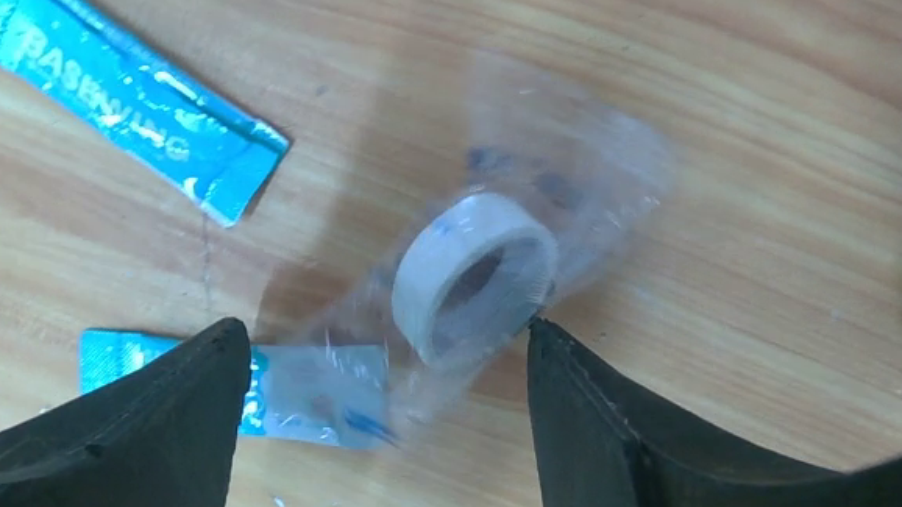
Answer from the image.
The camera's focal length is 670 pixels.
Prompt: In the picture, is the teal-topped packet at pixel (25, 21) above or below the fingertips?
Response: above

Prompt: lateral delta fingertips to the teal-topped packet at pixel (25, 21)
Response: 7.6 cm left

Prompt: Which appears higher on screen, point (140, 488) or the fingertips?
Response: the fingertips

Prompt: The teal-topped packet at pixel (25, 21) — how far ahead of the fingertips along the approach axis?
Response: about 4.8 cm

